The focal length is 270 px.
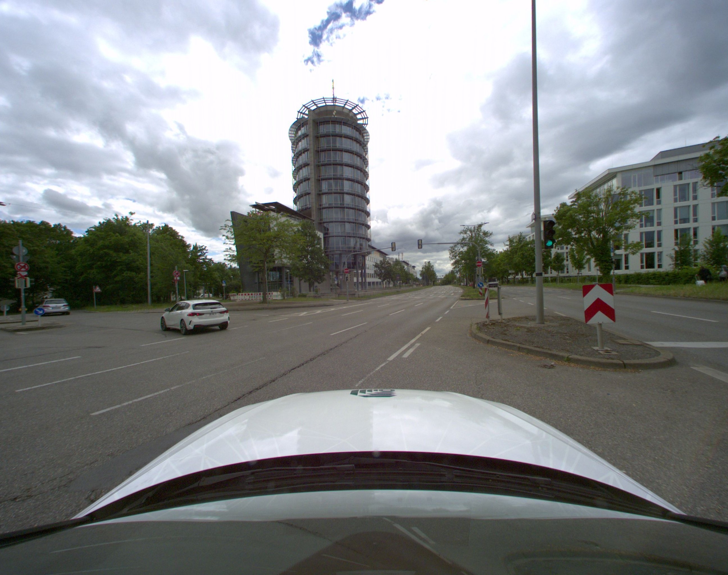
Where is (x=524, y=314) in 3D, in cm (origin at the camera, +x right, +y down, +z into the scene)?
(708, 128, 1239)

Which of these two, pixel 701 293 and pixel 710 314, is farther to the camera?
pixel 701 293

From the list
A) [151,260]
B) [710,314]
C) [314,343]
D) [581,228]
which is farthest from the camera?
[151,260]

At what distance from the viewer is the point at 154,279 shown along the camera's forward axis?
34883 millimetres

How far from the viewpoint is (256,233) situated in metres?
28.3

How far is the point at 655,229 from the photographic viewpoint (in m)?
45.4

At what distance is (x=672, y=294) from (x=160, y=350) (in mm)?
24761

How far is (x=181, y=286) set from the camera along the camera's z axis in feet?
108

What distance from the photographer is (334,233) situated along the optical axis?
215 feet

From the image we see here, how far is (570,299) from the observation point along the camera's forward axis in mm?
19338

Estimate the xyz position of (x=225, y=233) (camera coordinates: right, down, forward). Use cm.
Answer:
(-1531, -555, 2915)

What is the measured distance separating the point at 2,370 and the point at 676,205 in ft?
234

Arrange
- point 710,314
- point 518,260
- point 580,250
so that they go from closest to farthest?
point 710,314, point 580,250, point 518,260

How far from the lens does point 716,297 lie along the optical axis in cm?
1294

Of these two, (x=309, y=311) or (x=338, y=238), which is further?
(x=338, y=238)

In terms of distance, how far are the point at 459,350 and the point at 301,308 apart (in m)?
20.8

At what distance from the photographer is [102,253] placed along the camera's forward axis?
3228 cm

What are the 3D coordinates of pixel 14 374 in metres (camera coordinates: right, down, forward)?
(-8.44, 2.09, 6.49)

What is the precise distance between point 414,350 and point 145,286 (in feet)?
133

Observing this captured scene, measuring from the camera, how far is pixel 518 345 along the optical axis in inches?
239

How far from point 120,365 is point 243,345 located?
9.44ft

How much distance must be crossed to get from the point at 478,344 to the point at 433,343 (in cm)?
111
